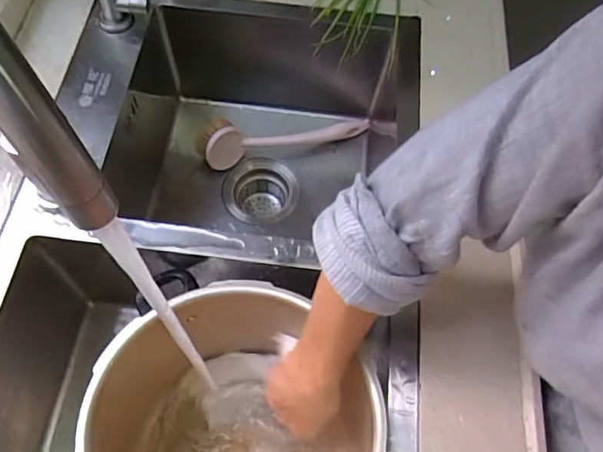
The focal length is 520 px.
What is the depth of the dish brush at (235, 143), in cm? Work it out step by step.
Edges: (206, 163), (369, 121)
True size parallel to the image plane ≈ 24.9 cm
Size in the image = √((369 - 206)² + (163 - 121)²) = 168 px
Depth = focal length · true size / size in the image = 520 · 24.9 / 168 = 77.1 cm
